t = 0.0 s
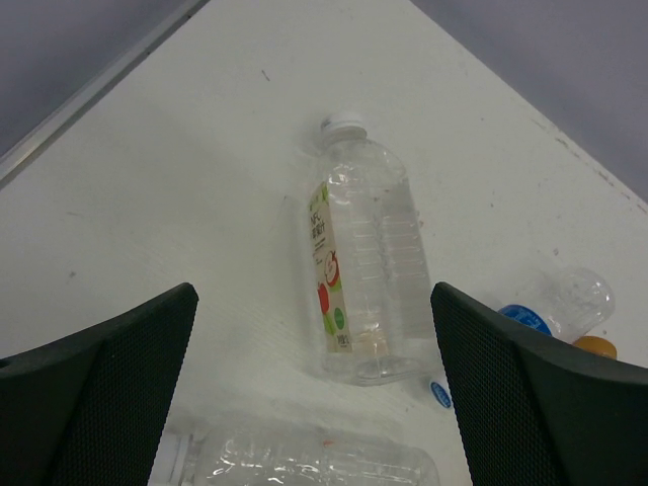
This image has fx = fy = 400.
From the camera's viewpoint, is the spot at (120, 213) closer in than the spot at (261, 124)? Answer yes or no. yes
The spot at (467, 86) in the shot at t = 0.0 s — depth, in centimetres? 47.5 centimeters
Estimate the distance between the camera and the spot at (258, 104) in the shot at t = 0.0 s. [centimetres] 38.3 centimeters
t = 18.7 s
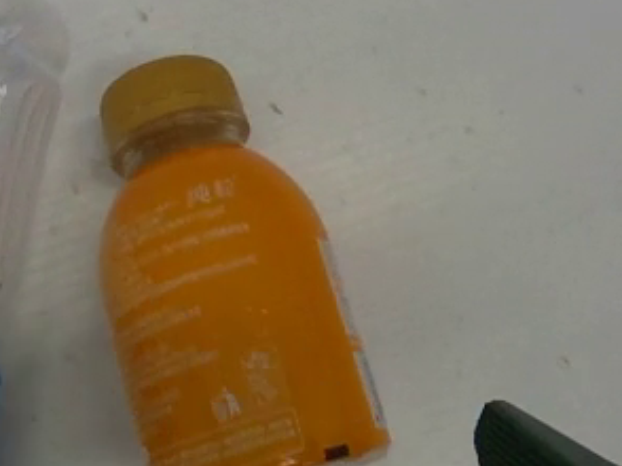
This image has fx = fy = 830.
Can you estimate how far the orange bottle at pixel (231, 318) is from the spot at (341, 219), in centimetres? 8.6 centimeters
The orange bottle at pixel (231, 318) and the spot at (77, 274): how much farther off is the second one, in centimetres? 5.6 centimeters
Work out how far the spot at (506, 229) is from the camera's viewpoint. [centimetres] 28.2 centimeters
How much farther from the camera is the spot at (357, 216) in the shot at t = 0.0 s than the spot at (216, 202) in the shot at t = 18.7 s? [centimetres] 10.1 centimeters
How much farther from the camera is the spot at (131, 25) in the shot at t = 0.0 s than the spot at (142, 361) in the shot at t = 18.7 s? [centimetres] 17.6 centimeters
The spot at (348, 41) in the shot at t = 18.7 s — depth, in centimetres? 27.6 centimeters
